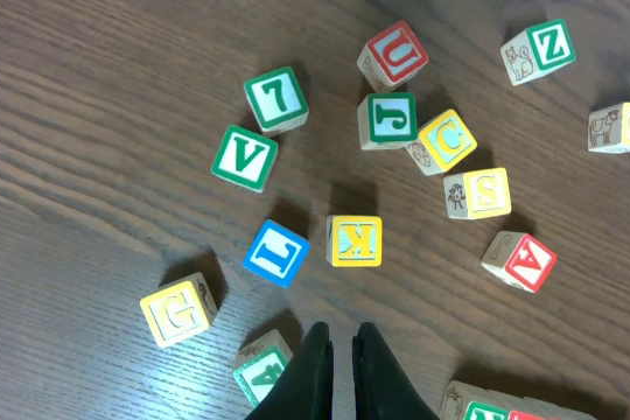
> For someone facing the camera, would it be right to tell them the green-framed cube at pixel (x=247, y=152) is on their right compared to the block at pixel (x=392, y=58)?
yes
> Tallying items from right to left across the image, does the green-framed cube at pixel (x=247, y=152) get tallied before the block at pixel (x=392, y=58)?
no
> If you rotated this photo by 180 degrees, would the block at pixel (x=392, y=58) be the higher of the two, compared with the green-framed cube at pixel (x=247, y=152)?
no
